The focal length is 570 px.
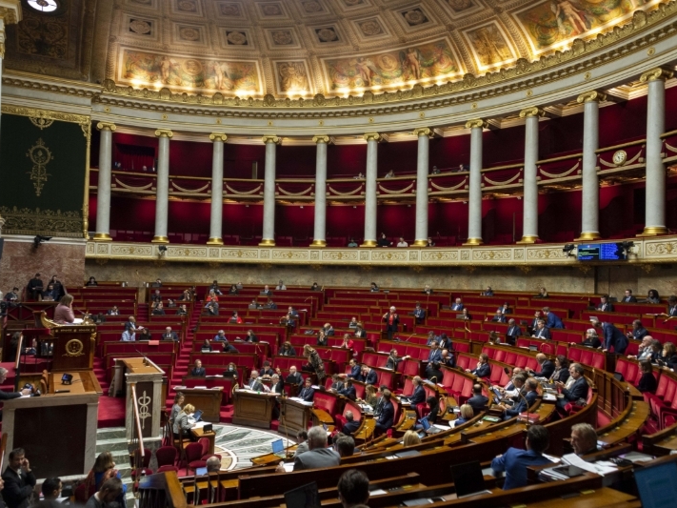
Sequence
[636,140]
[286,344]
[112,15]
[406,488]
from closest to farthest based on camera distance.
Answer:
[406,488], [286,344], [636,140], [112,15]

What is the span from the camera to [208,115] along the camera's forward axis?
26898mm

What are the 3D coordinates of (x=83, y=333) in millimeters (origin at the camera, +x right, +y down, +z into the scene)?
(-4538, 1406, 10246)

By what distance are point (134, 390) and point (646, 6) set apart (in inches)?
735

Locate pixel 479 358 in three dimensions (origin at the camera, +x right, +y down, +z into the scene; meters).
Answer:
(3.24, 2.41, 13.10)

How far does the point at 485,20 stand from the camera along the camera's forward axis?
22.4 meters

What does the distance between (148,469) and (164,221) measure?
63.4ft

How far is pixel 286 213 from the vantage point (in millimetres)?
30016

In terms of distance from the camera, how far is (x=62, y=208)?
2257 cm

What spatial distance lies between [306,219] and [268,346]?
13.3 m

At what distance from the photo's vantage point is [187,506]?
11.8ft

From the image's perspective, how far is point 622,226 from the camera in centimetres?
2195

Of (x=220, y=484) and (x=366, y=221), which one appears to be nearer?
(x=220, y=484)

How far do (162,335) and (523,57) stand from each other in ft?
55.0

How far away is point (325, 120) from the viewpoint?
2669 cm

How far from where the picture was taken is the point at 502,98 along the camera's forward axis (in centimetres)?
2242

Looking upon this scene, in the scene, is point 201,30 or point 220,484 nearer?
point 220,484

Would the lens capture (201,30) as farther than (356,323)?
Yes

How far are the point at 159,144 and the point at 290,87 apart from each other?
677 cm

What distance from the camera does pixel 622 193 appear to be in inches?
862

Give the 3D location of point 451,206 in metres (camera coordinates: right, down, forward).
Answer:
(5.49, -2.30, 27.59)

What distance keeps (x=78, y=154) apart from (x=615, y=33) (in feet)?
66.2

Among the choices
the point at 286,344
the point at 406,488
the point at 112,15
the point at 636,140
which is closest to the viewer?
the point at 406,488
